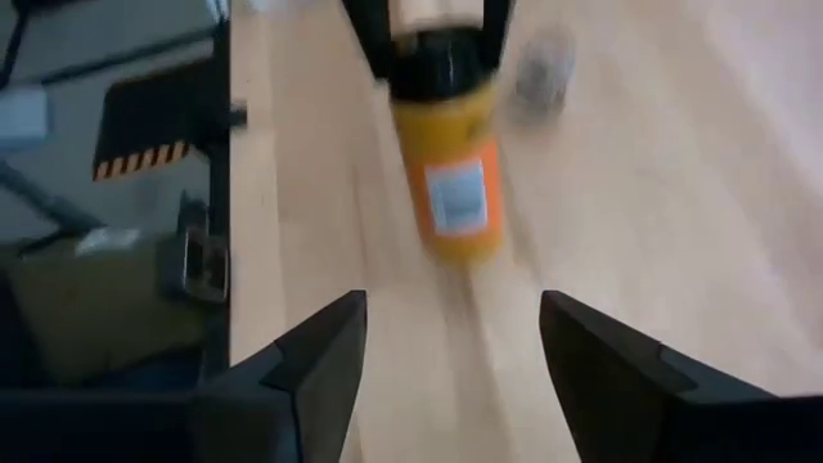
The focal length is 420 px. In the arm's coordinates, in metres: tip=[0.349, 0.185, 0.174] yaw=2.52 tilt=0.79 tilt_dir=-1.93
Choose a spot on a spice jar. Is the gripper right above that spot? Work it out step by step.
Spice jar: at (453, 167)
Going straight down, the gripper lands at: (500, 366)
Offset right in the picture ≈ -0.005 m
Offset up in the picture ≈ 0.071 m
Picture right, in the arm's axes = (cos(yaw), sin(yaw)) = (cos(2.52), sin(2.52)) = (-0.813, 0.582)
Picture up, in the arm's axes = (-sin(yaw), cos(yaw)) = (-0.582, -0.813)
Move = offset right × picture right + offset up × picture up = -0.005 × (-0.813, 0.582) + 0.071 × (-0.582, -0.813) = (-0.037, -0.061) m
Target = tip + move = (0.349, 0.185) + (-0.037, -0.061) = (0.312, 0.124) m
Length of the move = √((-0.037)² + (-0.061)²) = 0.071 m
Lined up (within 0.02 m)? 0.071 ≥ 0.02, so no
